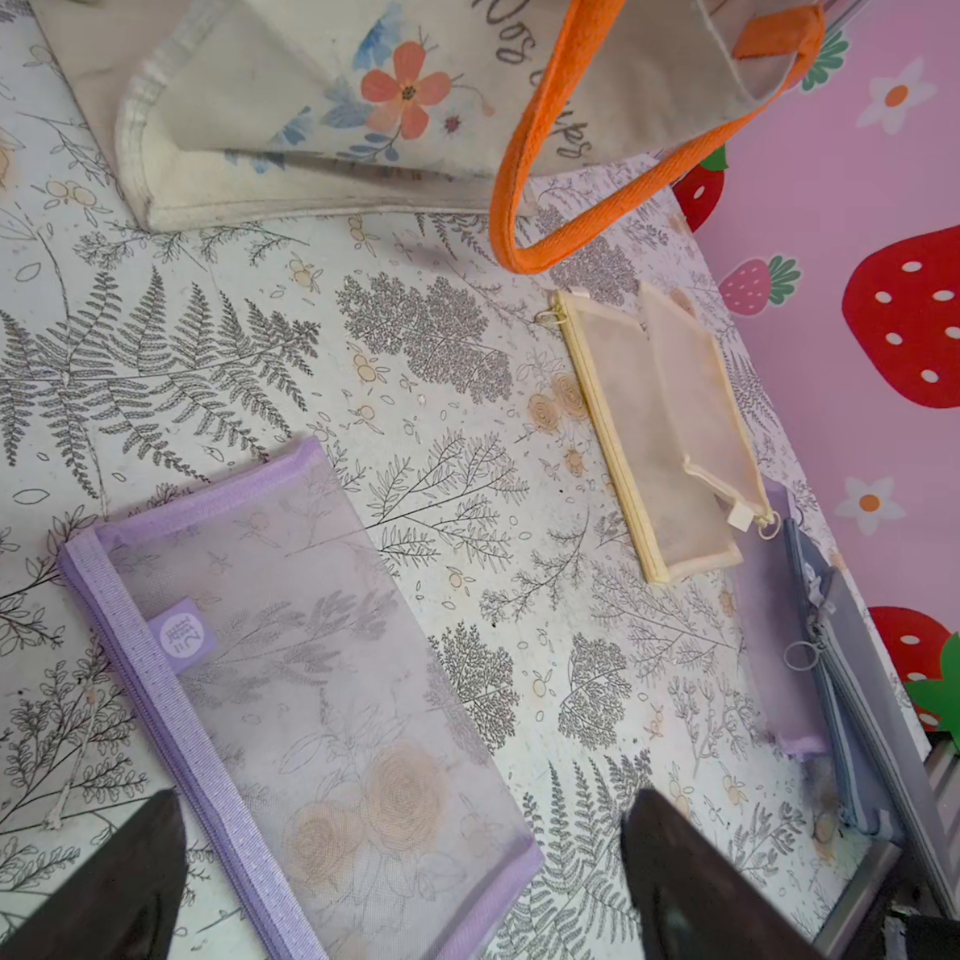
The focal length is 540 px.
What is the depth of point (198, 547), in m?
0.22
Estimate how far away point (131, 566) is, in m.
0.21
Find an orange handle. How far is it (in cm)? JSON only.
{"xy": [757, 38], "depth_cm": 26.5}
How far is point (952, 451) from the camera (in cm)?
54.6
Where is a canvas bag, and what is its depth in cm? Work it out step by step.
Pixel: (257, 109)
Edge pixels: (95, 135), (728, 135)
Size in the image = 728 − 95 = 633 px
Actual size ≈ 31.1 cm
Distance = focal length × actual size / size in the image = 540 × 31.1 / 633 = 26.5 cm
